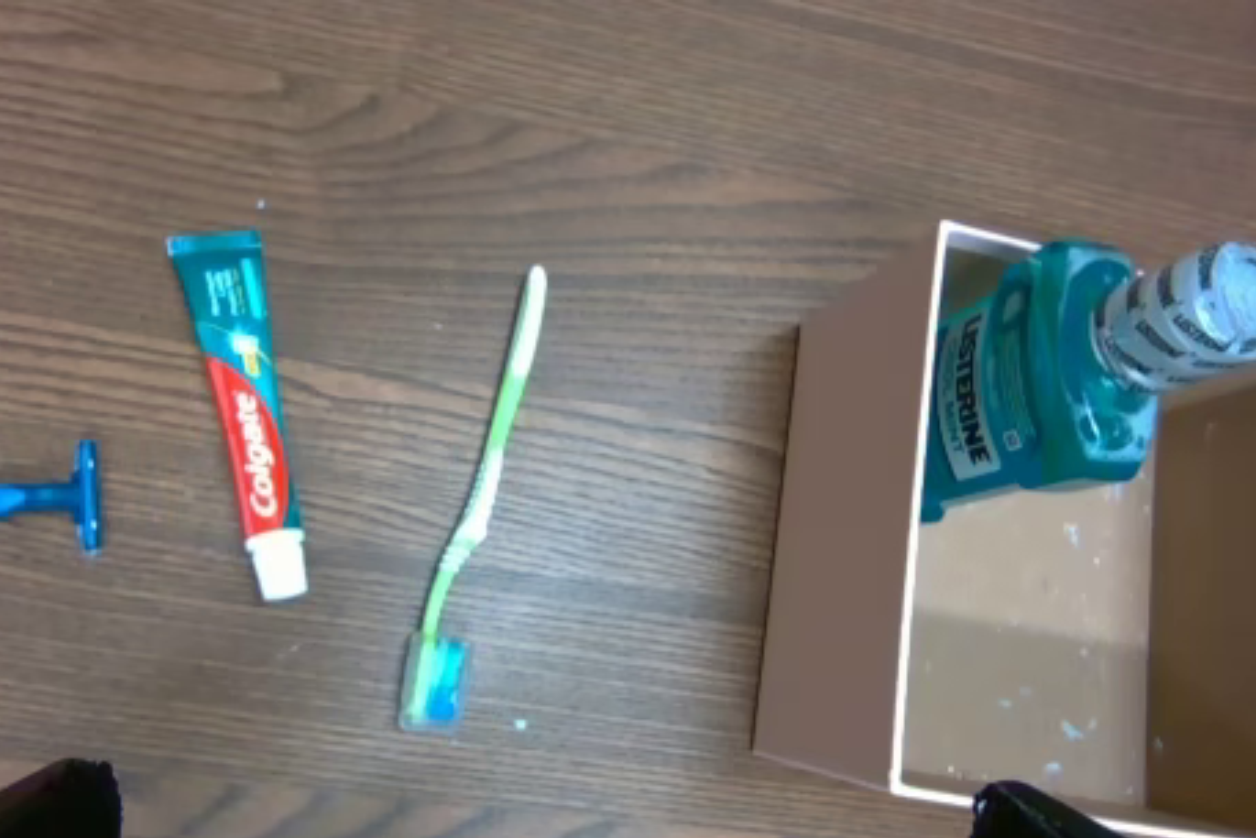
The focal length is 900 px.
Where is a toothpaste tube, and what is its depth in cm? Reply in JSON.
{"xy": [215, 259], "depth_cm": 34.1}
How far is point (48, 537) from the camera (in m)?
0.324
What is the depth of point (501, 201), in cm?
37.8
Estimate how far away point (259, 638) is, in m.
0.332
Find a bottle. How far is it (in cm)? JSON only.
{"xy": [1089, 339], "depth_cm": 25.4}
